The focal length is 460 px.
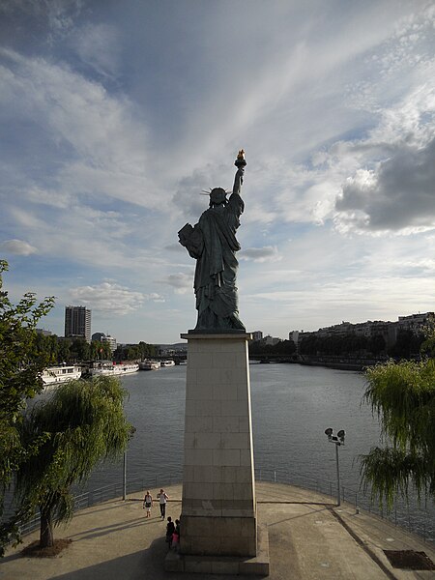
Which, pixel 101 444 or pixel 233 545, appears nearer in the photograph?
pixel 233 545

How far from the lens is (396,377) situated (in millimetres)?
12461

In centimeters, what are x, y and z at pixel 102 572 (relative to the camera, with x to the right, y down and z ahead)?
(-279, 688, 1119)

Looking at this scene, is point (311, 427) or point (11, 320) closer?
point (11, 320)

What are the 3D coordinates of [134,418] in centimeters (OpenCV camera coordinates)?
(-762, 1181, 4238)

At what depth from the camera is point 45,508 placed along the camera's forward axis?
12719 millimetres

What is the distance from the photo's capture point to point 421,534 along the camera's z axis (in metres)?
16.4

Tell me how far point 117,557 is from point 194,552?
2153 mm

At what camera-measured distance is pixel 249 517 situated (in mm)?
11523

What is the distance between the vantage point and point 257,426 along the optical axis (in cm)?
3741

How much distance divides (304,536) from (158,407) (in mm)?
37487

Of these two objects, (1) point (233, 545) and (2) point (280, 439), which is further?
(2) point (280, 439)

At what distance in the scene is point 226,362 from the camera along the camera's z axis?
12539 millimetres

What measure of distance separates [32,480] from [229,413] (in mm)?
5671

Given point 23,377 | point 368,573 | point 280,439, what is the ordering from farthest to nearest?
point 280,439 > point 368,573 > point 23,377

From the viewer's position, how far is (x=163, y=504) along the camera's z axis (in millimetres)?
14562

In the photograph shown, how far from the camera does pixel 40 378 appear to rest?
301 inches

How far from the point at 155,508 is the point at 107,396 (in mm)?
4327

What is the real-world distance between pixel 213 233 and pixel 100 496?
13.6 meters

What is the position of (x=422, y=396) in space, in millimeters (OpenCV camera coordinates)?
(5384, 2800, 12047)

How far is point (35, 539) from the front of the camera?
1332cm

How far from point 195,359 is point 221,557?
4924 millimetres

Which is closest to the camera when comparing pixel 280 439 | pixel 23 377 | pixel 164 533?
pixel 23 377
